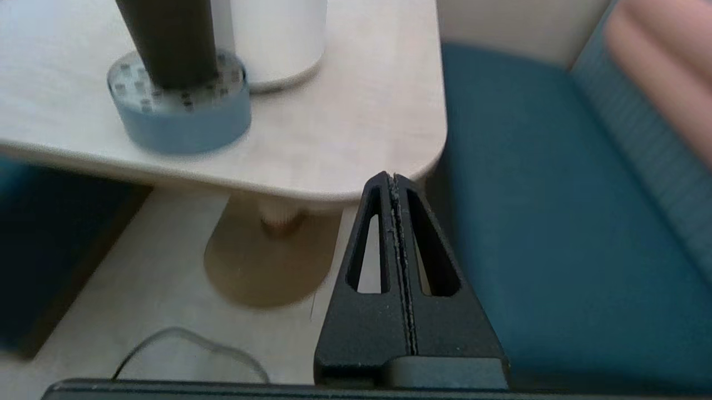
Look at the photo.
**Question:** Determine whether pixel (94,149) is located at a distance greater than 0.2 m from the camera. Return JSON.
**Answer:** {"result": true}

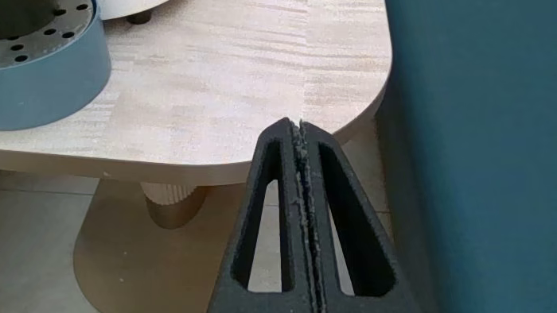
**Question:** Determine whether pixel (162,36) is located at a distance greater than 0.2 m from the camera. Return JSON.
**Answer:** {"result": true}

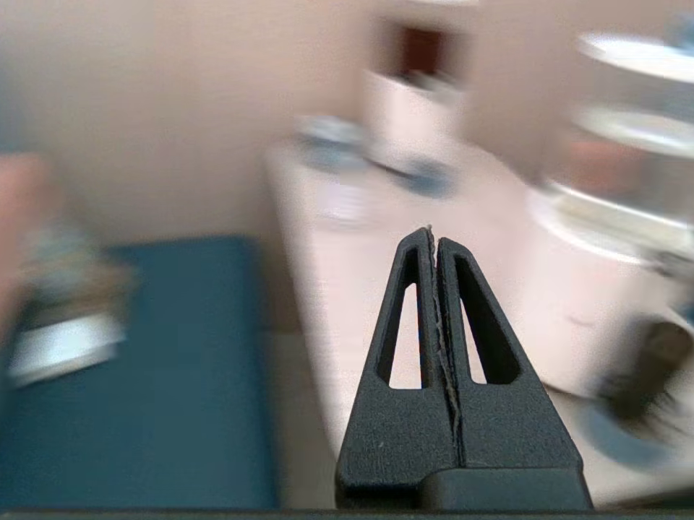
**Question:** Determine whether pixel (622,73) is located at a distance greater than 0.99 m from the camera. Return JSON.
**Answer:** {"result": false}

